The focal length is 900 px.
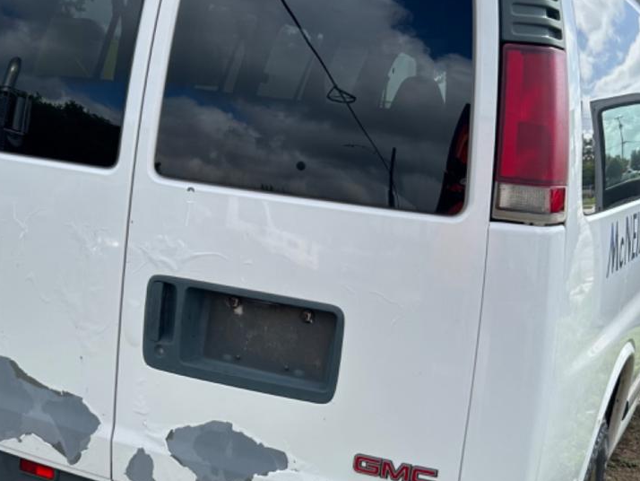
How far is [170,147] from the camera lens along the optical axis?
231 cm

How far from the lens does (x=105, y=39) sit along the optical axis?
2456mm

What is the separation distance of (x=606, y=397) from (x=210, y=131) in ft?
5.33

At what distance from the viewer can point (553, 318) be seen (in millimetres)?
2085

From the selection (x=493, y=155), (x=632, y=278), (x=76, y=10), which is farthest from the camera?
(x=632, y=278)

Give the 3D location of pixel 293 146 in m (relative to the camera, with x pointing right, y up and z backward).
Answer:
(-0.07, 0.22, -2.22)

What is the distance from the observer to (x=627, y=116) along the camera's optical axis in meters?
3.12

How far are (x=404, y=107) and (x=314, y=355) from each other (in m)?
0.63

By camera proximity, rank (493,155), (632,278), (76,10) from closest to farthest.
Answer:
(493,155), (76,10), (632,278)

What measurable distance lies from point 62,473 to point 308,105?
3.99 feet

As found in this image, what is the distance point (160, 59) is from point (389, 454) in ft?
3.76

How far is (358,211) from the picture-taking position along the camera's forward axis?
83.9 inches

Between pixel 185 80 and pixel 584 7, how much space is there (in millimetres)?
1101

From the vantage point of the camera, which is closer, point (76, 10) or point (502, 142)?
point (502, 142)

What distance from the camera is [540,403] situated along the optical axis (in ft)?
6.84

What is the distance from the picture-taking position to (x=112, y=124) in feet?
7.81

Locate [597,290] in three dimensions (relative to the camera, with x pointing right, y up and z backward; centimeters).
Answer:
(77, -14, -255)

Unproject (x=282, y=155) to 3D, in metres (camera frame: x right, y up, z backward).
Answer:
(-0.09, 0.20, -2.23)

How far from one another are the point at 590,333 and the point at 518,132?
71cm

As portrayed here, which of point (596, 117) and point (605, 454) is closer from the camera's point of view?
point (596, 117)

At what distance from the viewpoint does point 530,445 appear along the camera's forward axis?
2.08 meters

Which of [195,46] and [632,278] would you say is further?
[632,278]

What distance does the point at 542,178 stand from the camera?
2085 mm
